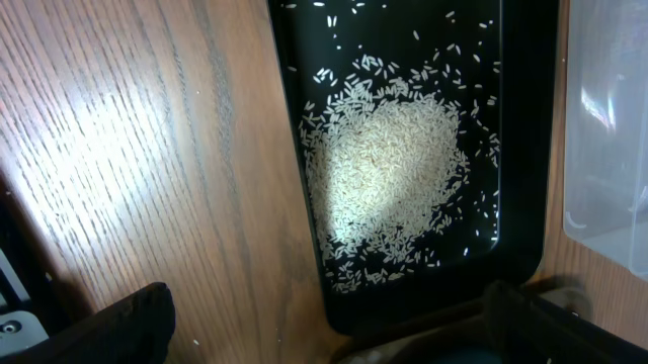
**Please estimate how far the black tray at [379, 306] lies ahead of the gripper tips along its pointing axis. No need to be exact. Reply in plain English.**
14 centimetres in the pointing direction.

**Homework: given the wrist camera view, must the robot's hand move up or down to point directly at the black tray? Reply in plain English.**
Camera frame says down.

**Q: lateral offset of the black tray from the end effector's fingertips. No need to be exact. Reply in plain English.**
About 5 centimetres right.

